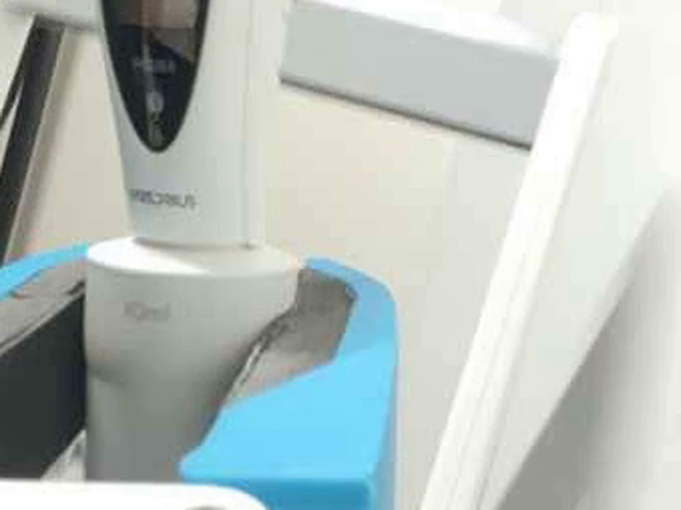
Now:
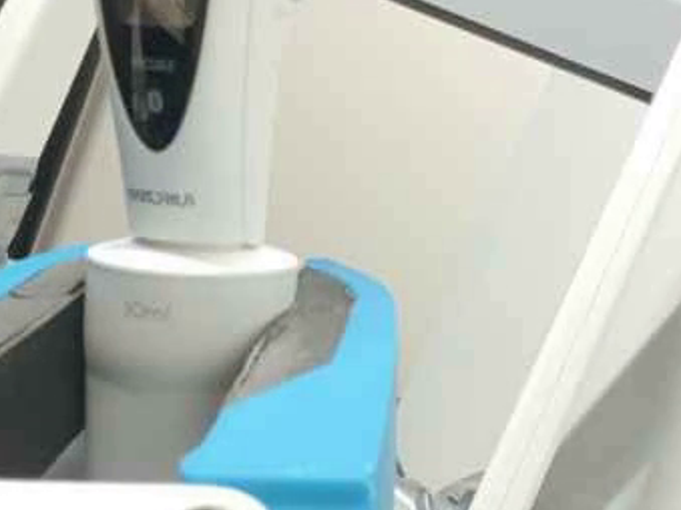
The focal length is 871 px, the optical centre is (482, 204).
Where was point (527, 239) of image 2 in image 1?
[454, 300]
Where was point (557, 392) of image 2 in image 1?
[474, 441]
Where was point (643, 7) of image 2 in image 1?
[514, 62]
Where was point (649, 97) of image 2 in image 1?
[531, 145]
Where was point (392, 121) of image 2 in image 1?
[324, 203]
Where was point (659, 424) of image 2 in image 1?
[589, 462]
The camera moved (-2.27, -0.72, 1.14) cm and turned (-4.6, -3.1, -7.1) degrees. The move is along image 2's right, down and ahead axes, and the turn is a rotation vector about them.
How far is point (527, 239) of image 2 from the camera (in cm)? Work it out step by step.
Same point in image 1: (454, 300)
Lens distortion: small
With the camera's turn undone = (454, 300) rotated by (4.6, 3.1, 7.1) degrees = (494, 229)
Parallax in x = 494 - 527 = -33 px
Pixels from centre = 494 - 482 = 12 px
Depth = (focal length * move right - pixels from centre * move ahead) / parallax = (871 * (-2.27) - 12 * 1.14) / (-33) = (-1977.17 - 13.68) / (-33) = -1990.85 / (-33) = 60.3 cm
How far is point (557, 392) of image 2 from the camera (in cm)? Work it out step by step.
Same point in image 1: (474, 441)
Lens distortion: small
With the camera's turn undone = (474, 441) rotated by (4.6, 3.1, 7.1) degrees = (496, 368)
Parallax in x = 496 - 557 = -61 px
Pixels from centre = 496 - 482 = 14 px
Depth = (focal length * move right - pixels from centre * move ahead) / parallax = (871 * (-2.27) - 14 * 1.14) / (-61) = (-1977.17 - 15.96) / (-61) = -1993.13 / (-61) = 32.7 cm
